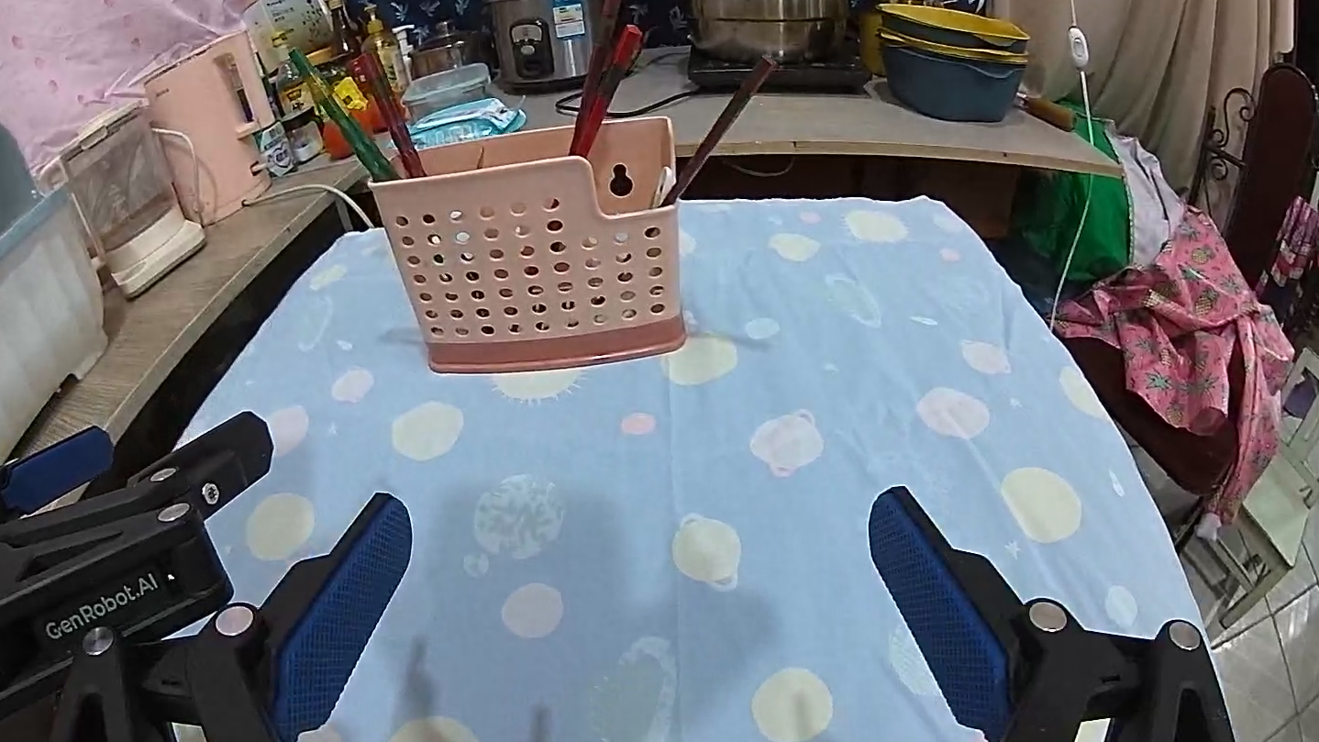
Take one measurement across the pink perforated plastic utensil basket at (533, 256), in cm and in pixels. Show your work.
Physical span ≈ 15.9 cm
Edges: (518, 132), (544, 368)
Span in pixels = √((544 - 518)² + (368 - 132)²) = 237 px
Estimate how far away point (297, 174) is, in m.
0.708
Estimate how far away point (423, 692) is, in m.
0.211
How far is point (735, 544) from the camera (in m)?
0.264
